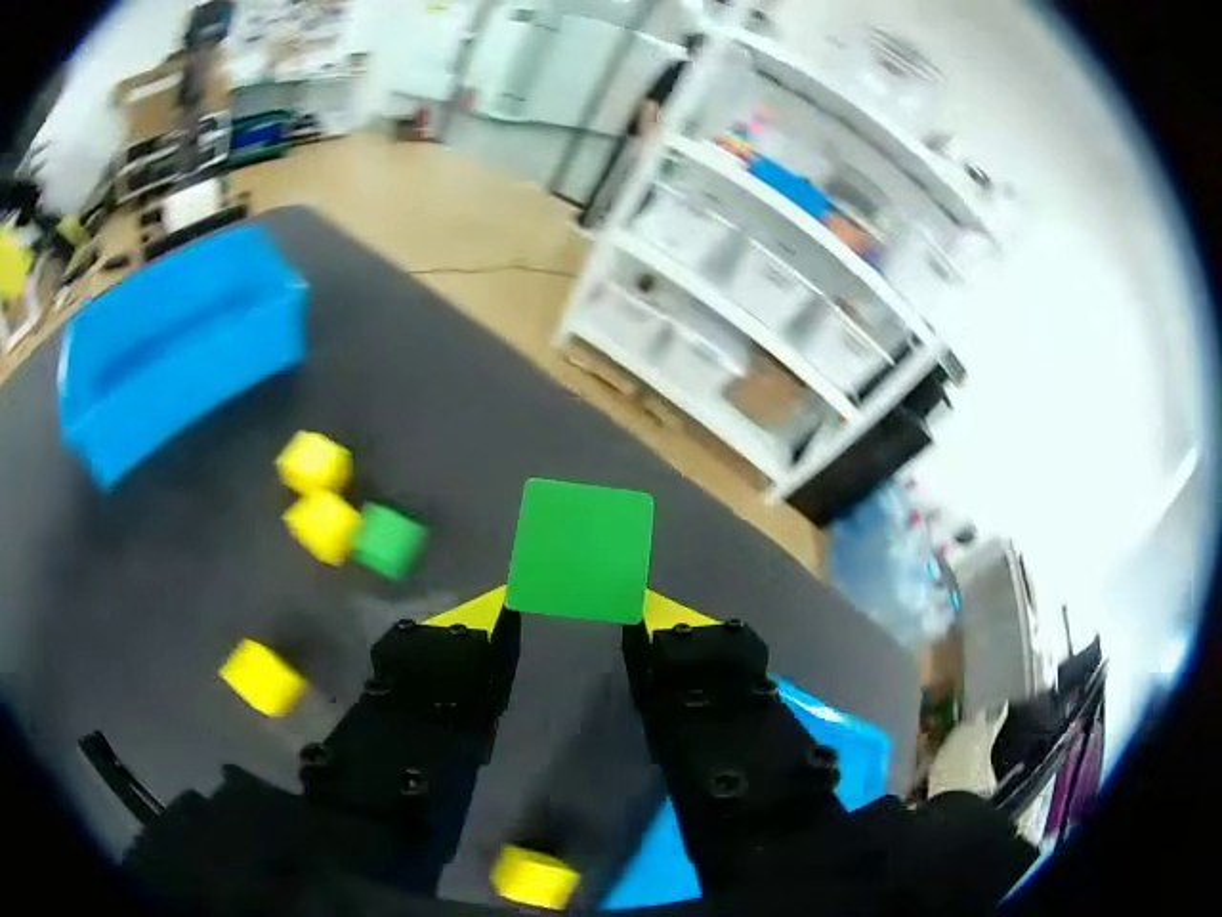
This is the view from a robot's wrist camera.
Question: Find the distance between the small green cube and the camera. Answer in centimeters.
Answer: 8.4

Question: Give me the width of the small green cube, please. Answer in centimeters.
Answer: 3.0

